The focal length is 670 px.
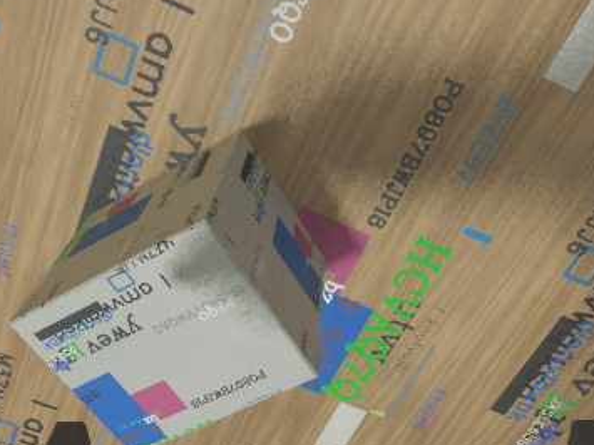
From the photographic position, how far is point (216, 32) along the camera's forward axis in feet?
0.790

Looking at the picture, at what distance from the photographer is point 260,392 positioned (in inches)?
8.43

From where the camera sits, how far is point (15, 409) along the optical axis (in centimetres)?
32.8

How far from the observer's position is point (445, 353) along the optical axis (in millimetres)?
298

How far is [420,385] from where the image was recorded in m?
0.307

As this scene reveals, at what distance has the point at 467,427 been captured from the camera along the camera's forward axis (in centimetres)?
31.7

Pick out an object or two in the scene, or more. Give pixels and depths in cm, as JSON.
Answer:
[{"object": "box", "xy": [183, 300], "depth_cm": 20.0}]

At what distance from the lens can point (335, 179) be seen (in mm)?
264

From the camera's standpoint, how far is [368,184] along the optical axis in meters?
0.264
